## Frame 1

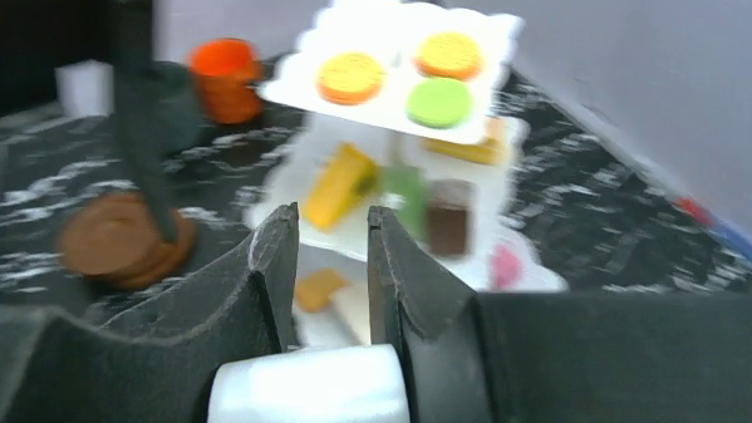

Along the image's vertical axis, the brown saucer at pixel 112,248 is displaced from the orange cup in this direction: down.
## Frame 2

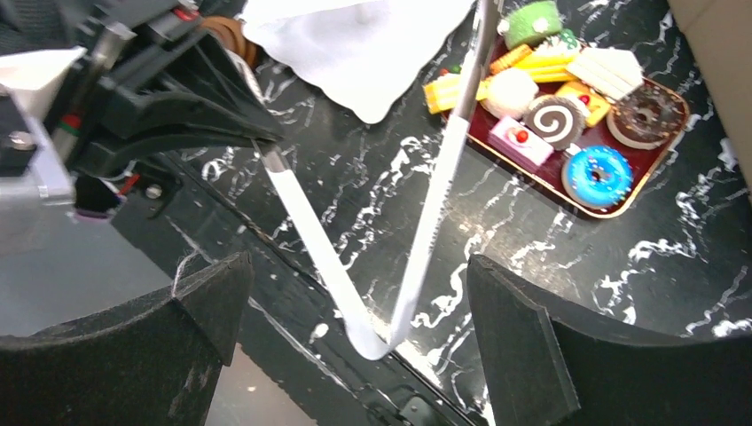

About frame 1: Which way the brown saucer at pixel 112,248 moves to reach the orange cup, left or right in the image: right.
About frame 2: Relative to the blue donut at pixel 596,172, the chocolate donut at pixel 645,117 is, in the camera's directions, 1.9 inches right, 2.3 inches up and 0.5 inches back.
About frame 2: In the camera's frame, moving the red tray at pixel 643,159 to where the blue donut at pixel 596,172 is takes 2.1 inches left, 0.6 inches down and 0.1 inches back.
